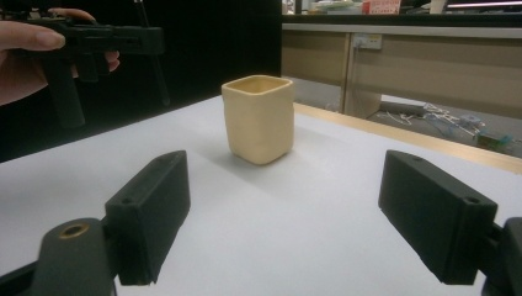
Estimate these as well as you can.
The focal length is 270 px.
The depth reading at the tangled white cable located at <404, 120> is 211 centimeters.
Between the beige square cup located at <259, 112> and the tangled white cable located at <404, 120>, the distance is 210 centimeters.
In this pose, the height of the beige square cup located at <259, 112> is 11 centimeters.
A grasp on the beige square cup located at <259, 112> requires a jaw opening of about 10 centimeters.
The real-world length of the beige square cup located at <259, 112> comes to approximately 14 centimeters.
